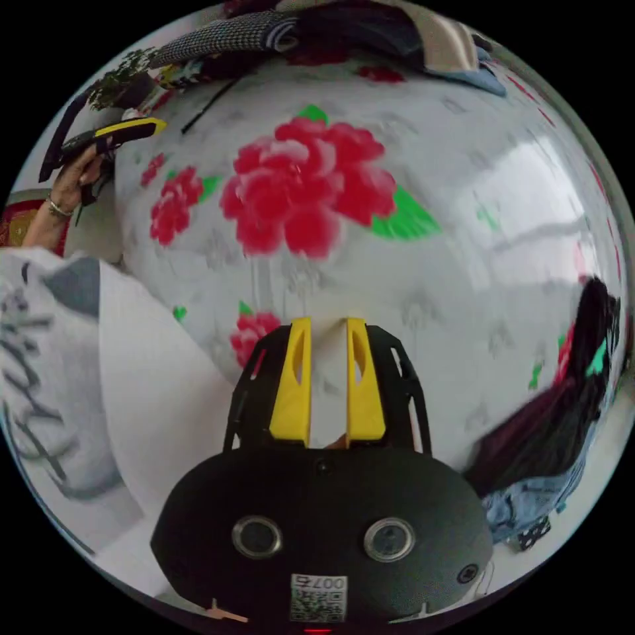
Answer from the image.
For this image, is point (x=280, y=247) less than 10 centimeters away from the camera? Answer yes or no. Answer: no
please estimate depth for point (x=453, y=426) Answer: 15.9 centimeters
Find the depth of point (x=355, y=424). Answer: 6.2 centimeters
Let me know the depth of point (x=445, y=379). Answer: 15.5 centimeters
